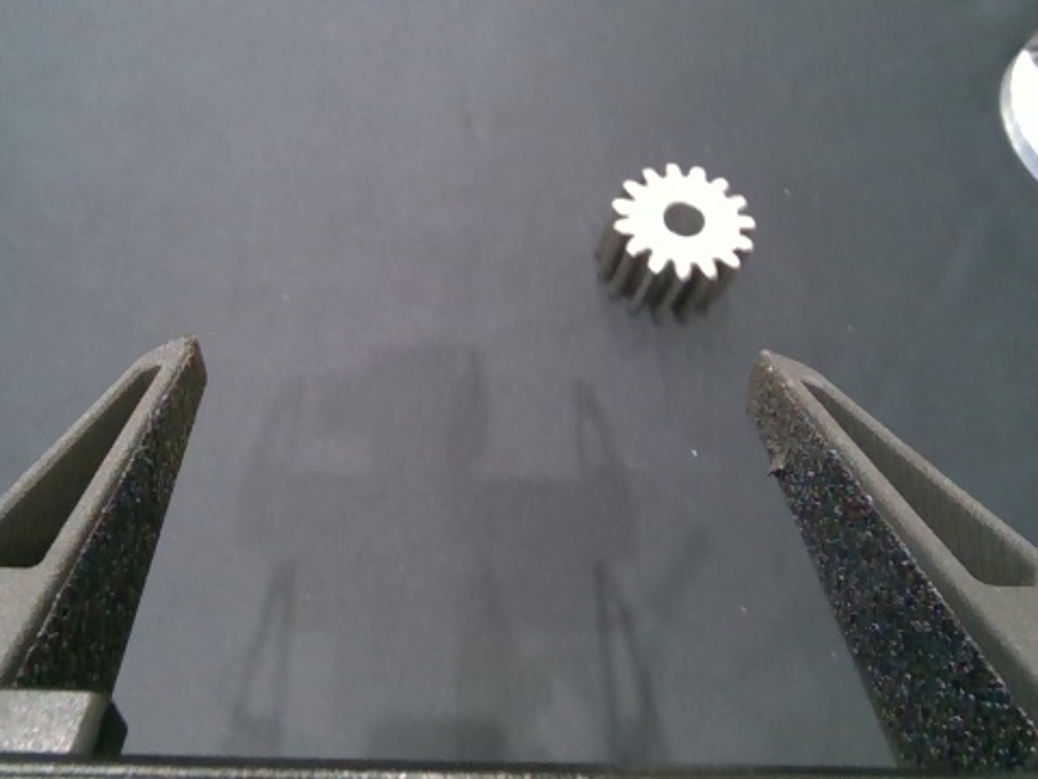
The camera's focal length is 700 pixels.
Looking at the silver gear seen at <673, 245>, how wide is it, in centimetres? 4.9
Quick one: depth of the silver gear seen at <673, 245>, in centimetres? 25.1
